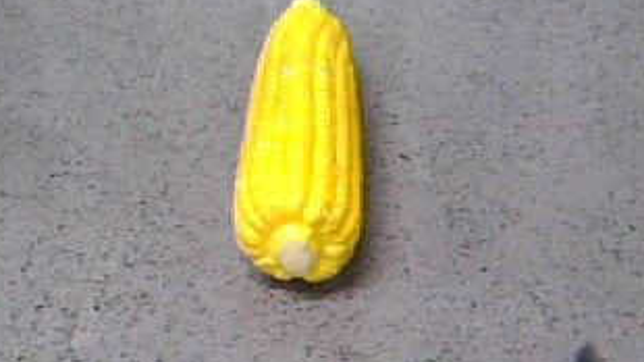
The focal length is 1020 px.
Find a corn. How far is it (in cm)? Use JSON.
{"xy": [302, 140], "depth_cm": 39.1}
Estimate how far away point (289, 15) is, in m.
0.471
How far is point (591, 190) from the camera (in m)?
0.437
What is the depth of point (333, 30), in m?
0.463
